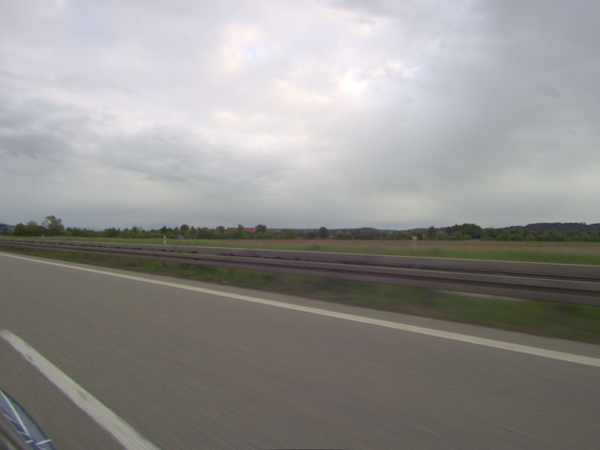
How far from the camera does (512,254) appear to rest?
2089cm

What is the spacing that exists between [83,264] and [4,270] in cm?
271

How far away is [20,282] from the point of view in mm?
11366

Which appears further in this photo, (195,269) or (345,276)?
(195,269)

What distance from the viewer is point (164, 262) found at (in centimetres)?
1281

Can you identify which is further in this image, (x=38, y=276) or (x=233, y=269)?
(x=38, y=276)

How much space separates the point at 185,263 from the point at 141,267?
13.1ft

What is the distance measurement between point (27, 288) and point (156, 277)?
3.29 m

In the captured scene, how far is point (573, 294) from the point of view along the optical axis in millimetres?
5125

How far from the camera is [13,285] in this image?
1060 cm

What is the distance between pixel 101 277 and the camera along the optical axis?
12.2 metres

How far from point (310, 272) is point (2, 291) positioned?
25.9 feet

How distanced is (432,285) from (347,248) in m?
21.5

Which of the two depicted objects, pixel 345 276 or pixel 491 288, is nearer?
pixel 491 288

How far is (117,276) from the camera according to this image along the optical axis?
12466 mm

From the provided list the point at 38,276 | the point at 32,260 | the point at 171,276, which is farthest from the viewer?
the point at 32,260

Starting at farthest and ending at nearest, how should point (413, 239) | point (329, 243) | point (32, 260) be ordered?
point (329, 243), point (413, 239), point (32, 260)

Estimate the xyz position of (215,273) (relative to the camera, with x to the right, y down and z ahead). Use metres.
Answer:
(-2.48, 1.40, 11.11)

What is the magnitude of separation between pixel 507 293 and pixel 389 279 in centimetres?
204

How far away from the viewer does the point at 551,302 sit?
17.9ft

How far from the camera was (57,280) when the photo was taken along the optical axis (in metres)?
11.8

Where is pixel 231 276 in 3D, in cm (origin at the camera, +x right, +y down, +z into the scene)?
(-210, 152, 1154)

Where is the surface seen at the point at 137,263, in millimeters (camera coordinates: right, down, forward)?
(-6616, 1519, 15412)
